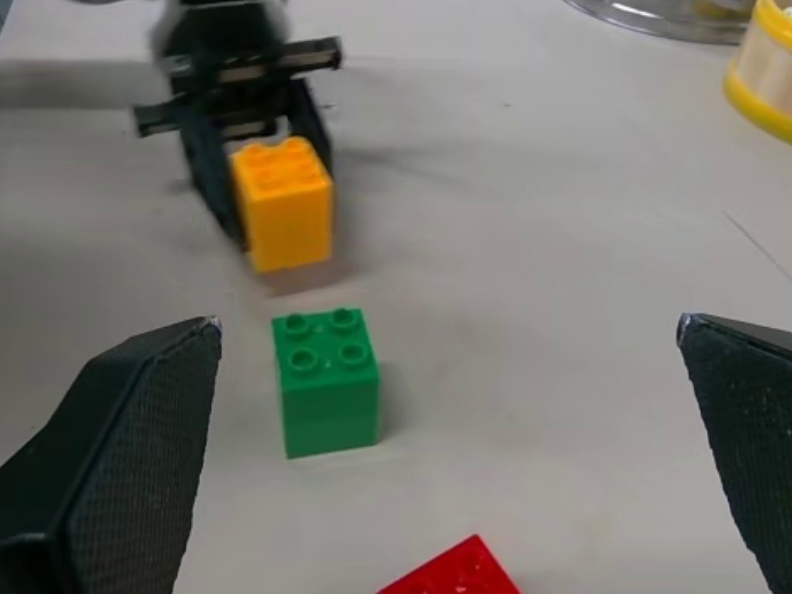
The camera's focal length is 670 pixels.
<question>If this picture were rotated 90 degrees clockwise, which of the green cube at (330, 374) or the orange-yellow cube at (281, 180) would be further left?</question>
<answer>the green cube</answer>
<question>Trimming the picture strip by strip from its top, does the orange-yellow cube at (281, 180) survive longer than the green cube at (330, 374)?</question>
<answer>no</answer>
